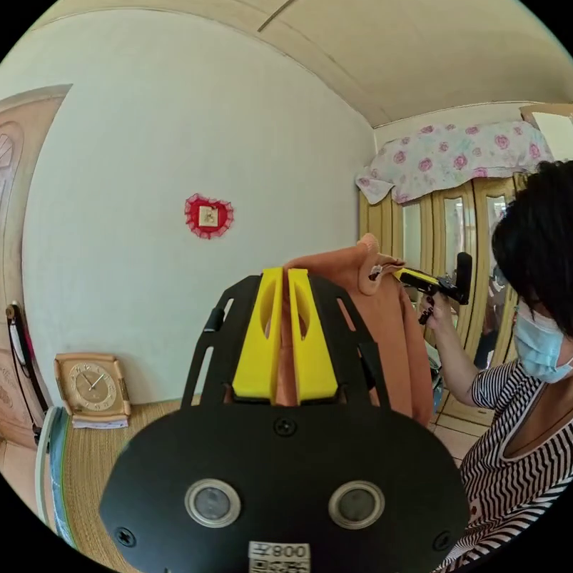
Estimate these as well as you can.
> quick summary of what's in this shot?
A gripper with yellow jaws holds an orange-brown garment in a room while a person on the right holds another yellow-tipped gripper to it.
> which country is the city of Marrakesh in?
Morocco
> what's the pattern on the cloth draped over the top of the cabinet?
It has pink flowers on a pale background.
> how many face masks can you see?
just one
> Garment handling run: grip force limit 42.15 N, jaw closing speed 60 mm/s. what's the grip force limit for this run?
The grip force limit is 42.15 N.
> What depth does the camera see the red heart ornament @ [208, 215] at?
1.19 metres
